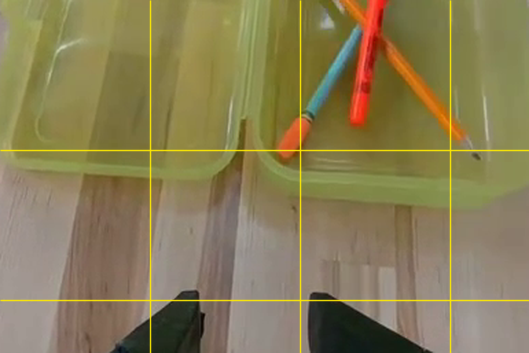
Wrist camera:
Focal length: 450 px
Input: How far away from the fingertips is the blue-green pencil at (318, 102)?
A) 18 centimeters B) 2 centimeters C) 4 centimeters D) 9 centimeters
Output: A) 18 centimeters
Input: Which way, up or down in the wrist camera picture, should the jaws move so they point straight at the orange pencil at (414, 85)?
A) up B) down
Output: A) up
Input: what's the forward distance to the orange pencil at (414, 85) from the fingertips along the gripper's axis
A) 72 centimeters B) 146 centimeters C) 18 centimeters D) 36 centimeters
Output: C) 18 centimeters
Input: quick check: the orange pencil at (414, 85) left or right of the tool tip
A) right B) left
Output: A) right
